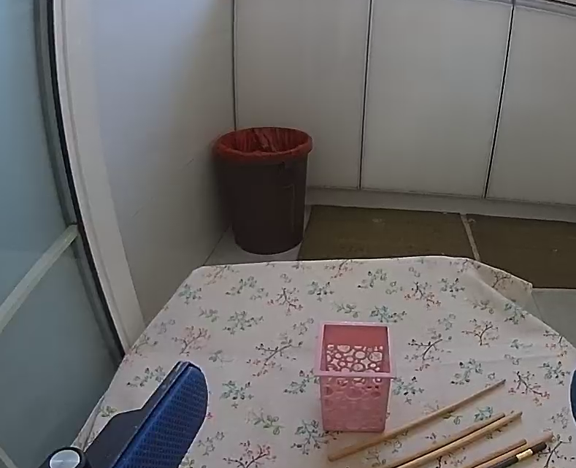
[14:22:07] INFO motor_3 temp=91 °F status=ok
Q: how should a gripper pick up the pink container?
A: grip it gently by its opposite sides so the thin openwork walls don't bend.
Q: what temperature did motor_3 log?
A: motor_3 logged 91 °F.
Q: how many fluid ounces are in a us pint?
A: 16 fluid ounces
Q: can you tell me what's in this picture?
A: a pink openwork container and some thin sticks sit on a flower-patterned cloth, with a dark bin by the wall behind and blue-padded gripper parts at the edges.
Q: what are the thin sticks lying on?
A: the floral cloth
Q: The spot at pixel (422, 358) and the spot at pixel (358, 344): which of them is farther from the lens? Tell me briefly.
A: The spot at pixel (422, 358) lies farther out.
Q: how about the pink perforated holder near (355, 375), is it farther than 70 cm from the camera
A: No.
